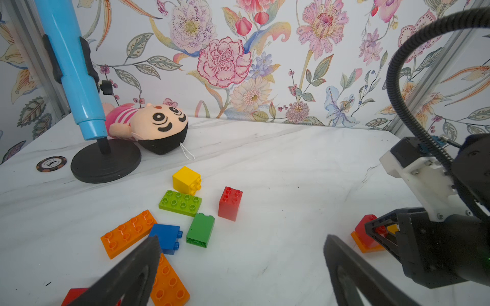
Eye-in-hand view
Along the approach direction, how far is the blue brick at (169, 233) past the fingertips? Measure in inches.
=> approximately 4.1in
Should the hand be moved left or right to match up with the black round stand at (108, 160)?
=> left
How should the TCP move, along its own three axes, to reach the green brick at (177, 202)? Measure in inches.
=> left 4.3in / down 4.6in / forward 6.2in
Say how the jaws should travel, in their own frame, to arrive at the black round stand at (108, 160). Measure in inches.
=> left 10.0in / down 3.0in / forward 8.6in
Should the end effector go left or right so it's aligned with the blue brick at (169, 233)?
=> left
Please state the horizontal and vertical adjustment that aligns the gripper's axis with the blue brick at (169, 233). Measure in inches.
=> left 4.1in / down 4.8in
